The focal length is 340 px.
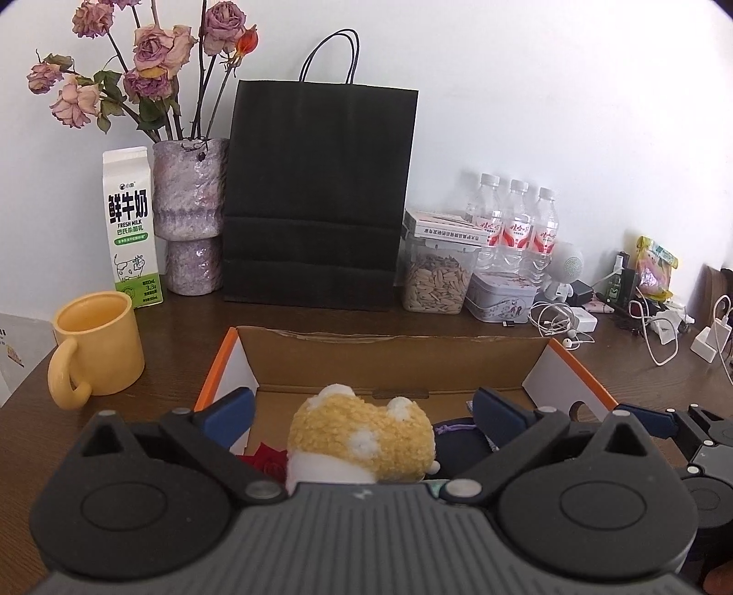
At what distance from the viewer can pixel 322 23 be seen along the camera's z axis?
1.379 ft

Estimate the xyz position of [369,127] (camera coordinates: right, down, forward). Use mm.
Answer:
(7, -238, 414)

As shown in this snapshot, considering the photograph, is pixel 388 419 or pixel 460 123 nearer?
pixel 388 419

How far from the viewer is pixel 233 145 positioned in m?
0.41

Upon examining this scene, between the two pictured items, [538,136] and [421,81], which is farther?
[538,136]

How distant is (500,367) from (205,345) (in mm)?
339

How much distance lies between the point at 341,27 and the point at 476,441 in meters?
0.61

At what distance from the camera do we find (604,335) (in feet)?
1.72

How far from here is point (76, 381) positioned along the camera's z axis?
0.23m

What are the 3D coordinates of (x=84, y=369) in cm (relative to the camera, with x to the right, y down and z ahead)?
(-26.7, 6.1, 24.2)

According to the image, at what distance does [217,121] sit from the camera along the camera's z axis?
1.516 feet

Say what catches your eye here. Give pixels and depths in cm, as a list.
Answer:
- milk carton [130,227]: 38.2 cm
- open cardboard box [394,354]: 31.9 cm
- black paper bag [316,191]: 44.6 cm
- yellow mug [94,348]: 24.3 cm
- wooden table [183,316]: 43.2 cm
- tin [501,294]: 50.7 cm

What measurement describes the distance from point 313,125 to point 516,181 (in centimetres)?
36.6

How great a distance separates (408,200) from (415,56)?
0.26m

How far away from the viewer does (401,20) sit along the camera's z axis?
427 mm

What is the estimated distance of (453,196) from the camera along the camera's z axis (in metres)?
0.57

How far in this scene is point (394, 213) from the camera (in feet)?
1.51

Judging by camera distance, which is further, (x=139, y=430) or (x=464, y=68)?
(x=464, y=68)
